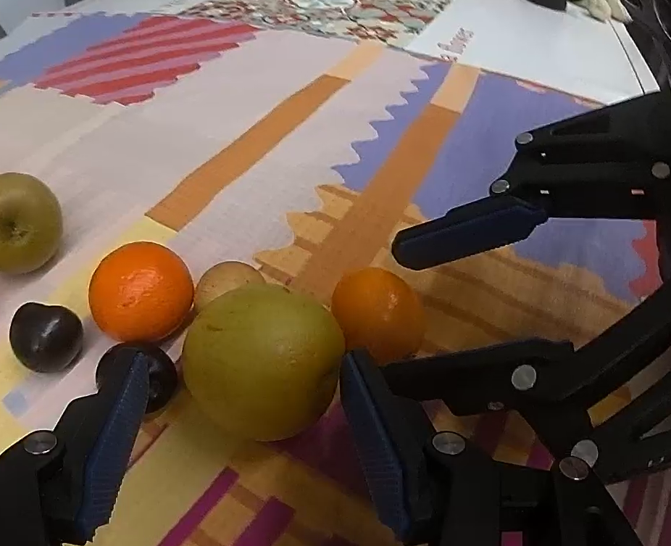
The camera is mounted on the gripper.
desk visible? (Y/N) Y
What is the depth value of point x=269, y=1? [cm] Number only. 48.1
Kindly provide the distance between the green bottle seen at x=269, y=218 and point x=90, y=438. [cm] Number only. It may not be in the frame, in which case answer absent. absent
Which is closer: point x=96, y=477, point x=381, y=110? point x=96, y=477
